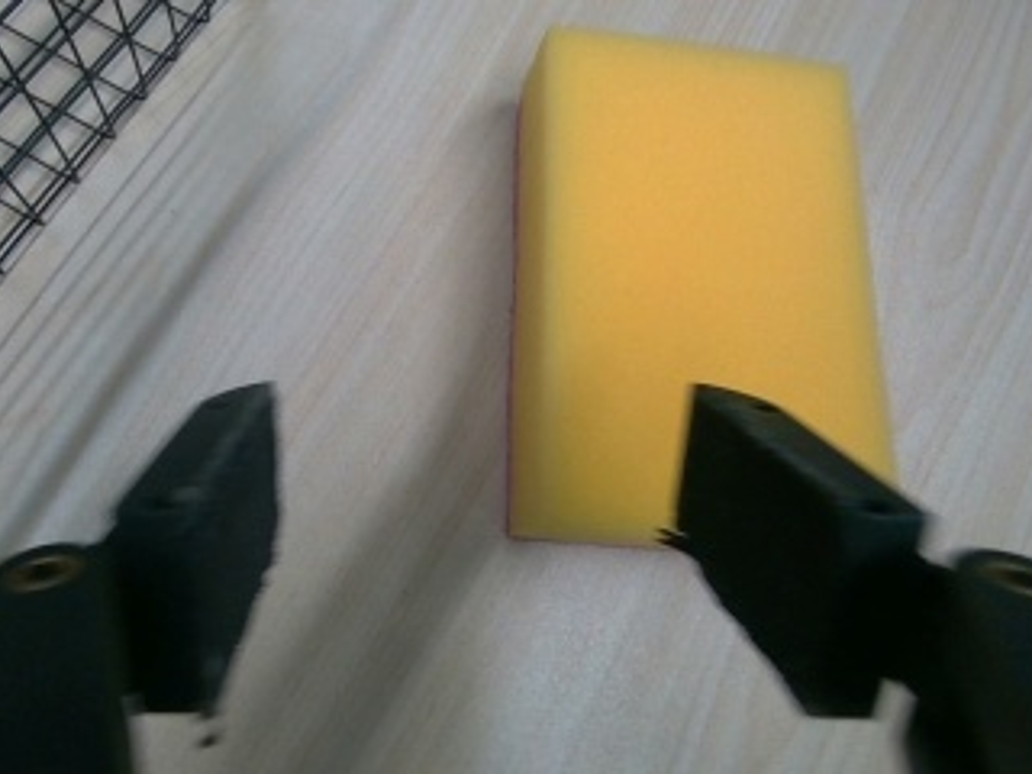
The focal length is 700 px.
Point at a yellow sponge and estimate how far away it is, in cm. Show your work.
Location: (691, 278)
Edges: (517, 287), (869, 287)
Size in pixels = 869 - 517 = 352 px
True size ≈ 7.2 cm
Distance = focal length · true size / size in pixels = 700 · 7.2 / 352 = 14.3 cm
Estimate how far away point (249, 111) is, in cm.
16.8
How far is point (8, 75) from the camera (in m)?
0.16
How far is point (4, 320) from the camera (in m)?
0.15
